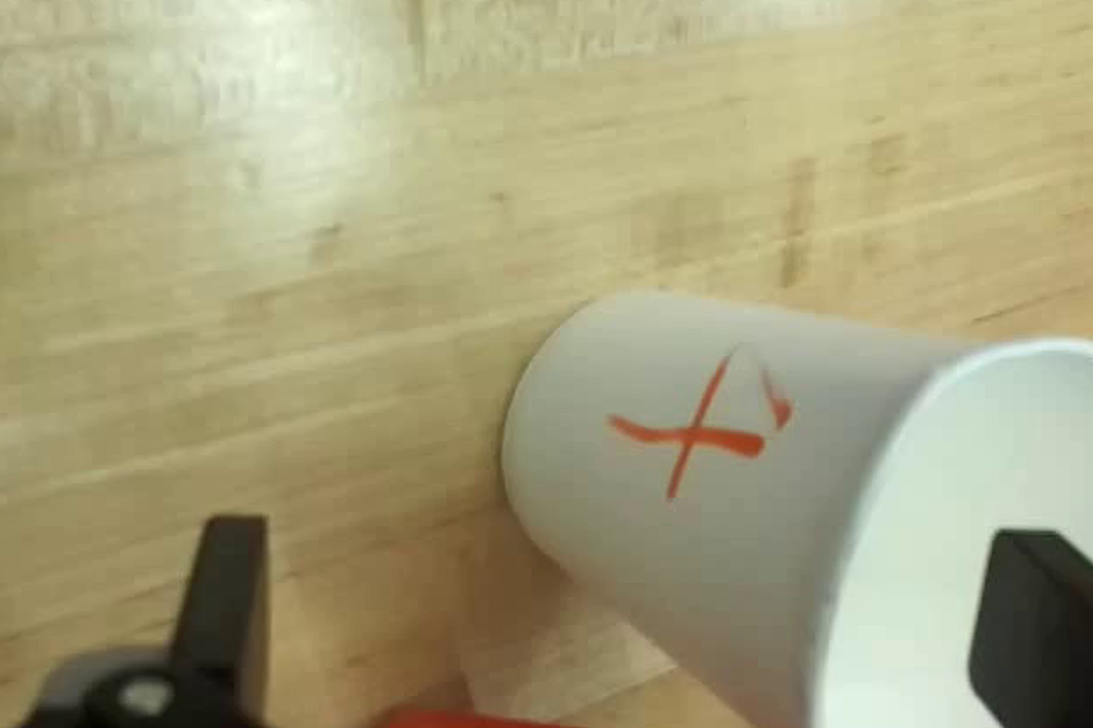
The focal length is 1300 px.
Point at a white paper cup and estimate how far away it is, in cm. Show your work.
Pixel: (771, 464)
Edges: (700, 676), (1006, 342)
Apparent size = sqrt((1006 - 700)**2 + (676 - 342)**2) = 453 px
Physical size ~ 6.5 cm
Distance from the camera = focal length * physical size / apparent size = 1300 * 6.5 / 453 = 18.7 cm
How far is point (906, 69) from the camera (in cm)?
26.6
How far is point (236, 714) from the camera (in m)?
0.112
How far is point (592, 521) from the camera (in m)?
0.218
